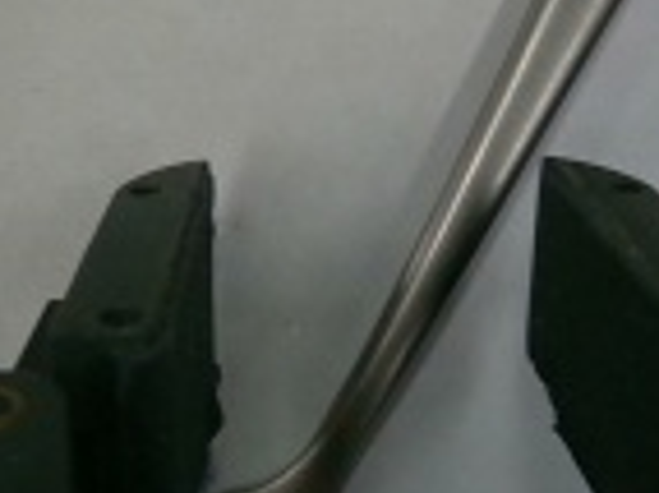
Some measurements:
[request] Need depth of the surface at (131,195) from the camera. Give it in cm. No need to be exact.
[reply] ~9 centimetres
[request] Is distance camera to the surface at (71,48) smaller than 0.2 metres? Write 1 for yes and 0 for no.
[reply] 1
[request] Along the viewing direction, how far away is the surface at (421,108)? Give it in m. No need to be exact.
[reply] ~0.12 metres
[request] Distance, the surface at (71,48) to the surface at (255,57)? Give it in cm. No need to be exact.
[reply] ~2 centimetres
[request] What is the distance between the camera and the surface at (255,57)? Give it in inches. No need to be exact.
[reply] ~5 inches
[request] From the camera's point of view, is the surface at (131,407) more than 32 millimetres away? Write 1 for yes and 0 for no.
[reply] 1
